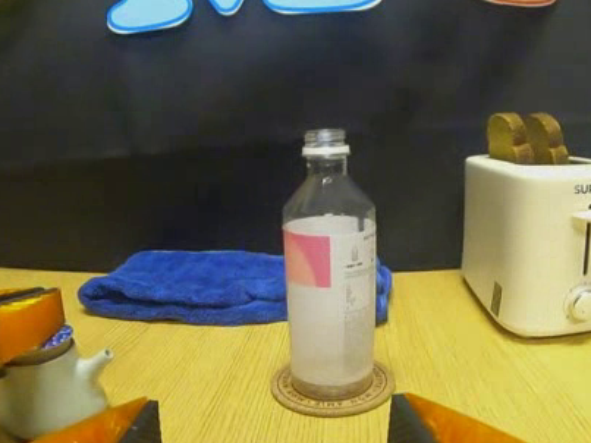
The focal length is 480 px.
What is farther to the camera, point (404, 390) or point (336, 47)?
point (336, 47)

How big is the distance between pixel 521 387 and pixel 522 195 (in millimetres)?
155

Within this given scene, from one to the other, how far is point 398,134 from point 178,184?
26.6 centimetres

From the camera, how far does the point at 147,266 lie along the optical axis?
1.638ft

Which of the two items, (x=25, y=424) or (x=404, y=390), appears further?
(x=404, y=390)

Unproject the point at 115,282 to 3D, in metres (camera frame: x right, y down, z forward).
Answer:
(-0.174, 0.068, 0.422)

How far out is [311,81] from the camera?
0.51 m

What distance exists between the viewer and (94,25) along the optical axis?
1.605 ft

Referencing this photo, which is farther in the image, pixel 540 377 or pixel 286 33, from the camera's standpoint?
pixel 286 33

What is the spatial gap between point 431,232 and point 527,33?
32.1cm

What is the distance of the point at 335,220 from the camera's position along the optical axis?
0.24 m

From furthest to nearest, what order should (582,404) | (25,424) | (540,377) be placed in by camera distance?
(540,377) > (582,404) > (25,424)

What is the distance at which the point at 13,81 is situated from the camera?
19.86 inches

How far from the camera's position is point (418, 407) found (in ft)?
0.43

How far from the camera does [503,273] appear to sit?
1.138ft

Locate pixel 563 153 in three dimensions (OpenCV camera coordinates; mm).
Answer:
(239, -66, 359)

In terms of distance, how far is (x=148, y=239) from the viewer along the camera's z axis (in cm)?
55.7

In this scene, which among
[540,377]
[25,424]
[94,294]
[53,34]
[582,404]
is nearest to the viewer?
[25,424]

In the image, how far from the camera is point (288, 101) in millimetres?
512

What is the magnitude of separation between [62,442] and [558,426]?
25.4 cm

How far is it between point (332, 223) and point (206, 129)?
323 mm

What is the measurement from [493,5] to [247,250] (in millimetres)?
474

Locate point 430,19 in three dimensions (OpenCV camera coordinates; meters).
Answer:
(0.166, -0.274, 0.496)
